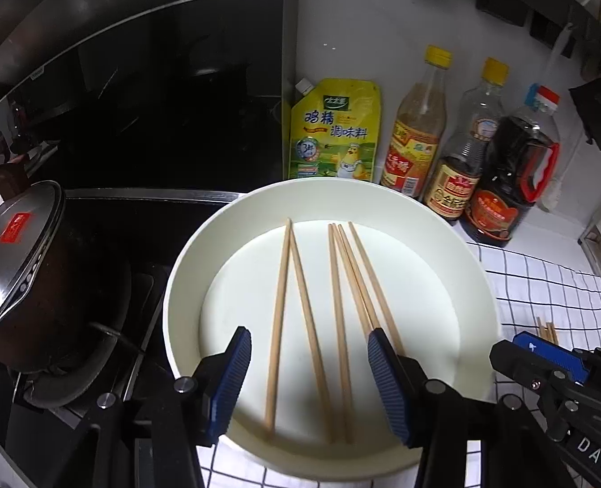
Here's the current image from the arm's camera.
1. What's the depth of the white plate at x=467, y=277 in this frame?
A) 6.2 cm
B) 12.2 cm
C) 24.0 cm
C)
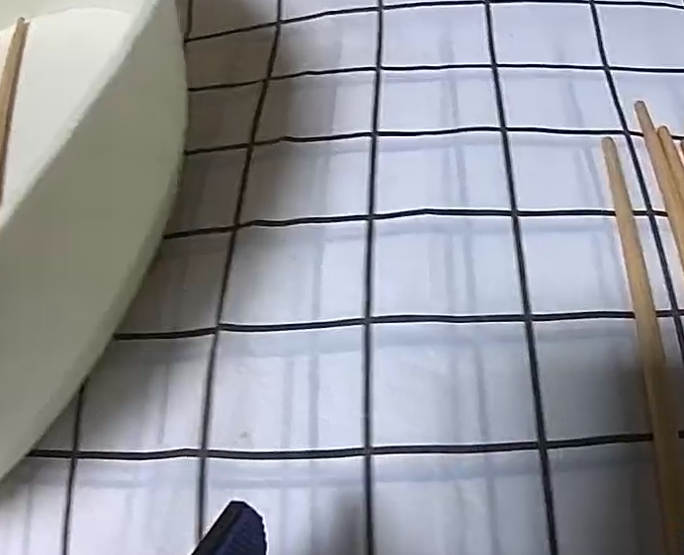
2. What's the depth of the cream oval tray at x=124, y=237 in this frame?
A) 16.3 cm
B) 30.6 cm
A)
